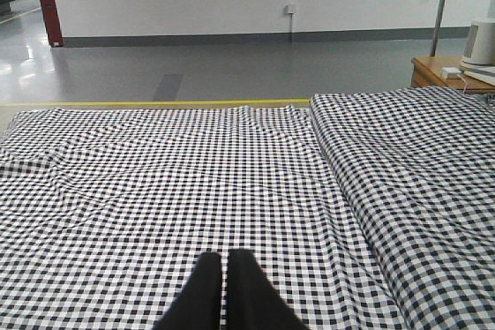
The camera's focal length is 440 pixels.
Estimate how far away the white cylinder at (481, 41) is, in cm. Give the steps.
Real size: about 17.1 cm
Edges: (478, 64), (486, 19)
Size in the image = sqrt((486 - 478)^2 + (64 - 19)^2) = 46 px
Depth = focal length * real size / size in the image = 440 * 17.1 / 46 = 163.6 cm
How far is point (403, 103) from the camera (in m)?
1.244
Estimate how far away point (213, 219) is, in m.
0.916
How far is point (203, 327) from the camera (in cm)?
7.9
